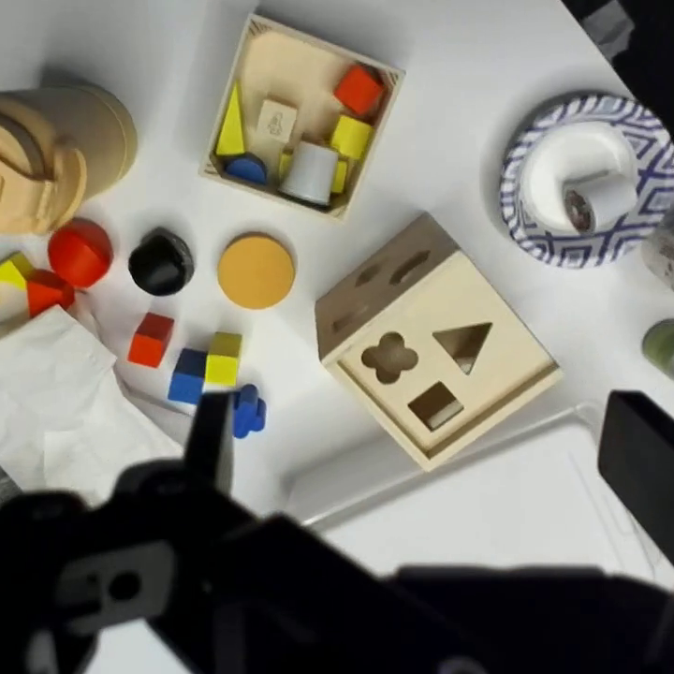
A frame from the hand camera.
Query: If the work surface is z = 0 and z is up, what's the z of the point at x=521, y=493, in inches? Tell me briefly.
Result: Its height is 4.6 inches.
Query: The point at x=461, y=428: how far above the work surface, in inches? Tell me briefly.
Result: It's 5.3 inches up.
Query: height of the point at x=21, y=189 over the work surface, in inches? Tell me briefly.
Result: Its height is 9.3 inches.
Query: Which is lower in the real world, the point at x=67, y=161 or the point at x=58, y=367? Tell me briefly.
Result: It's the point at x=58, y=367.
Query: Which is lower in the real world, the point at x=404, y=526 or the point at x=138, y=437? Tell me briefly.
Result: The point at x=138, y=437 is lower.
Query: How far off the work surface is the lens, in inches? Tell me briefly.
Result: It's 25.4 inches up.
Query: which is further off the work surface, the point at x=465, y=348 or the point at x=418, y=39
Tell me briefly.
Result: The point at x=465, y=348 is higher.
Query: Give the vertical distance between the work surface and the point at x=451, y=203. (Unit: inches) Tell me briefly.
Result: Its height is 0.0 inches.
